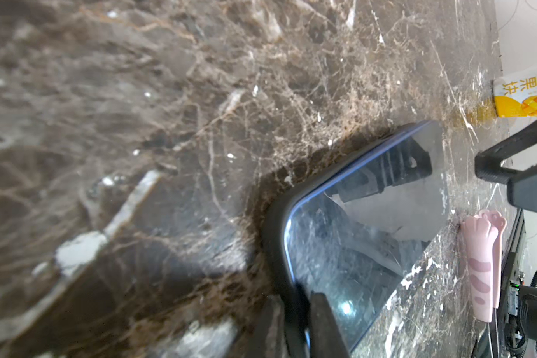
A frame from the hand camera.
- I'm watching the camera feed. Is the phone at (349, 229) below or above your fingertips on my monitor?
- above
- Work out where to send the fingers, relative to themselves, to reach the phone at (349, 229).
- right 0.024 meters; up 0.014 meters; forward 0.025 meters
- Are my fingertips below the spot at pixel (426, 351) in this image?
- no
